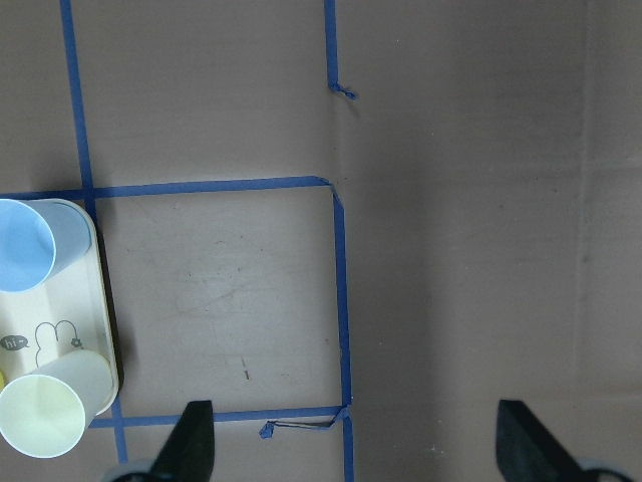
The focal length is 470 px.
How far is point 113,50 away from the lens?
1.407ft

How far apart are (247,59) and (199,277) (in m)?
0.214

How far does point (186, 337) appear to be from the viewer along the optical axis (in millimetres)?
474

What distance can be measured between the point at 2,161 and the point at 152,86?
0.164 m

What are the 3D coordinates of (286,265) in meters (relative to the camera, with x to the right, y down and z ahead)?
(-0.037, 0.023, 0.463)

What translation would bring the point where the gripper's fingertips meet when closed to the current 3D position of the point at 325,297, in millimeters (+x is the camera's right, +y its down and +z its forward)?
(-10, -2, 309)

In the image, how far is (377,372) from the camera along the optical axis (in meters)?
0.482

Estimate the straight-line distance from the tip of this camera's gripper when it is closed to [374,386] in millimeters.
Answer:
339

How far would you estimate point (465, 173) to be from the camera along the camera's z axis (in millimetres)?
451

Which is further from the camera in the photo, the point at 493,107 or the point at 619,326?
the point at 619,326

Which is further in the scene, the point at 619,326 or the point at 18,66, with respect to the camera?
the point at 619,326

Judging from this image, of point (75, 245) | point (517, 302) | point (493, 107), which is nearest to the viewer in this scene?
point (75, 245)

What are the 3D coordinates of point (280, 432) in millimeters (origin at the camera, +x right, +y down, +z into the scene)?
(-45, 200, 491)

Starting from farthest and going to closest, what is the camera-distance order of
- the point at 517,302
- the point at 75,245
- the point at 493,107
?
the point at 517,302 > the point at 493,107 > the point at 75,245

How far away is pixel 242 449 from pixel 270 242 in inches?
8.84

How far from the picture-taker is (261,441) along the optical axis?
49.2 cm

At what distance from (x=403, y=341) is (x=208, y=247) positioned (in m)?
0.220

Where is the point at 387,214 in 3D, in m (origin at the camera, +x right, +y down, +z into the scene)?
(0.063, -0.028, 0.456)

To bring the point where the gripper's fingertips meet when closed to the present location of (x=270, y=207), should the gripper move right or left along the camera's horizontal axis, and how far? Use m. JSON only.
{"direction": "left", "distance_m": 0.064}

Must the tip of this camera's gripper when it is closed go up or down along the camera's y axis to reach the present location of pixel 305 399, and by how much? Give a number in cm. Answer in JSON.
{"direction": "down", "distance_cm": 10.5}

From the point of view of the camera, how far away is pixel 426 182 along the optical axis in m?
0.452

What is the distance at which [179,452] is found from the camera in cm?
11.4

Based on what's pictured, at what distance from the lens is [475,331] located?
476mm

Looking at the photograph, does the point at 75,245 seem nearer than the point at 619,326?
Yes

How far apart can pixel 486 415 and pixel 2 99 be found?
0.572 m

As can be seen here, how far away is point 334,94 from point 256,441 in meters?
0.363

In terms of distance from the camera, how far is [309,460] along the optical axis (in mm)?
497
